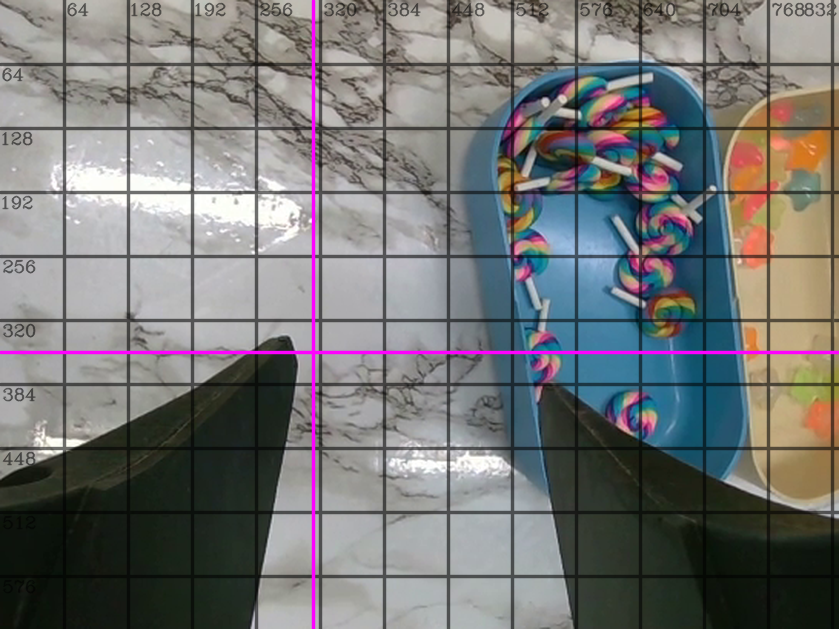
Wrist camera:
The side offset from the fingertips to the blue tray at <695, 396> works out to 13.2 cm to the right.
